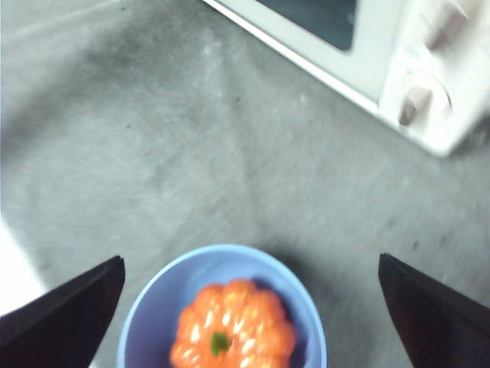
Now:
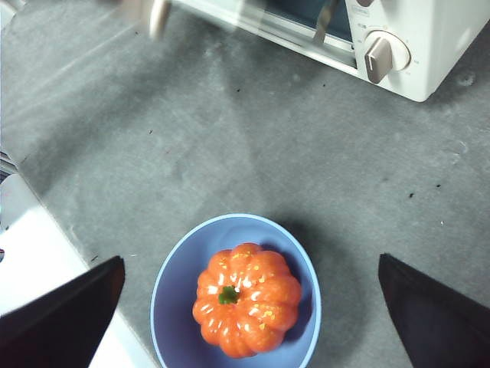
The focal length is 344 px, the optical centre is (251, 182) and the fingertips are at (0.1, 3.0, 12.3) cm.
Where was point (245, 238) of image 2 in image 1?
[235, 269]
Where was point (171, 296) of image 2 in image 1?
[144, 333]
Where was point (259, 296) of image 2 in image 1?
[256, 345]
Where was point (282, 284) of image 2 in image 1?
[282, 334]
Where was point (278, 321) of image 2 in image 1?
out of view
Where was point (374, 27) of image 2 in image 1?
[420, 71]
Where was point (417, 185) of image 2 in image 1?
[422, 235]
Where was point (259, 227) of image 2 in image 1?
[254, 260]
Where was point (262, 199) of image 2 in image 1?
[255, 225]
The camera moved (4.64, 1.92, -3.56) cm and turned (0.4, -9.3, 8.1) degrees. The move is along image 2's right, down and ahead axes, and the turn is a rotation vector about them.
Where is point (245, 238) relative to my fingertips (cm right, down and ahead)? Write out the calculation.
Match in image 1: (235, 269)
Lens distortion: small
With the camera's turn undone = (235, 269) rotated by (-0.4, 9.3, -8.1) degrees = (304, 270)
Parallax in x = 304 − 245 = 59 px
Pixels from centre = 304 − 251 = 53 px
Depth = (focal length × move right − pixels from centre × move ahead) ÷ parallax = (344 × 4.64 − 53 × (-3.56)) ÷ 59 = (1596.16 − (-188.68)) ÷ 59 = 1784.84 ÷ 59 = 30.3 cm
Right of the camera = (x − centre x) × depth ÷ focal length = (245 − 251) × 30.3 ÷ 344 = -0.5 cm
Down from the camera = (y − centre y) × depth ÷ focal length = (238 − 182) × 30.3 ÷ 344 = 4.9 cm
Offset = (right, down, depth) − fingertips = (-0.5, 4.9, 30.3) − (0.1, 3.0, 12.3) = (-0.6, 1.9, 18.0) cm
Between the fingers? no
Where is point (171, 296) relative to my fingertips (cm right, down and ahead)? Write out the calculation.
Match in image 1: (144, 333)
Lens distortion: small
With the camera's turn undone = (144, 333) rotated by (-0.4, 9.3, -8.1) degrees = (224, 340)
Parallax in x = 224 − 171 = 53 px
Pixels from centre = 224 − 251 = -27 px
Depth = (focal length × move right − pixels from centre × move ahead) ÷ parallax = (344 × 4.64 − (-27) × (-3.56)) ÷ 53 = (1596.16 − 96.12) ÷ 53 = 1500.04 ÷ 53 = 28.3 cm
Right of the camera = (x − centre x) × depth ÷ focal length = (171 − 251) × 28.3 ÷ 344 = -6.6 cm
Down from the camera = (y − centre y) × depth ÷ focal length = (296 − 182) × 28.3 ÷ 344 = 9.4 cm
Offset = (right, down, depth) − fingertips = (-6.6, 9.4, 28.3) − (0.1, 3.0, 12.3) = (-6.7, 6.4, 16.0) cm
Between the fingers? no
